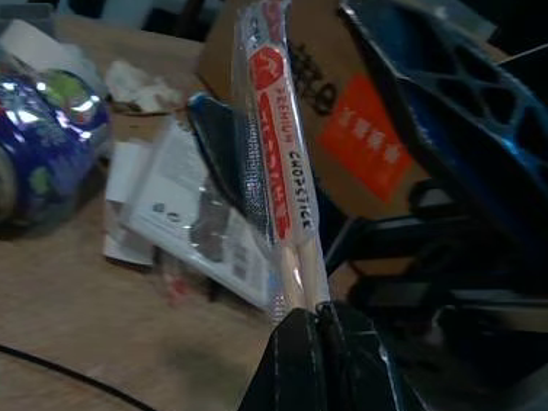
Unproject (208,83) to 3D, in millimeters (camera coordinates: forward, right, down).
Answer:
(654, -72, -134)

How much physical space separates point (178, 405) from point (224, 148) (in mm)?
135

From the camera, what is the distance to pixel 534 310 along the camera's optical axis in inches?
5.47

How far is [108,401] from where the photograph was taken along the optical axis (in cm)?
23.9

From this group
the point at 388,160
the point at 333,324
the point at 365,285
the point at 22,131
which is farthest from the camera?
the point at 388,160

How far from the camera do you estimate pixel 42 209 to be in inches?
11.47

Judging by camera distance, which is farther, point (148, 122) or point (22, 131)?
point (148, 122)

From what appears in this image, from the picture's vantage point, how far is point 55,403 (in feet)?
0.730

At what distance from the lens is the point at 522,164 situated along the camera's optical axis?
12.4 centimetres

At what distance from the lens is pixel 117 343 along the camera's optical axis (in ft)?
0.879

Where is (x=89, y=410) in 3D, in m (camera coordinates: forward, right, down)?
(0.229, -0.073, 0.081)

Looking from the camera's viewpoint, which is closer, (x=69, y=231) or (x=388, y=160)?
(x=69, y=231)

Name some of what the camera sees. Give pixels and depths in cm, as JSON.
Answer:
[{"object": "wrapped chopsticks", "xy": [279, 166], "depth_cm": 13.4}]

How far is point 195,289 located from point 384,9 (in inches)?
9.30

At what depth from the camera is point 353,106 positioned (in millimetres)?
494

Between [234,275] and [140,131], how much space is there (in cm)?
15.7

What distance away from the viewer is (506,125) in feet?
0.411

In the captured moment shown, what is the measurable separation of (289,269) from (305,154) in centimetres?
2.7
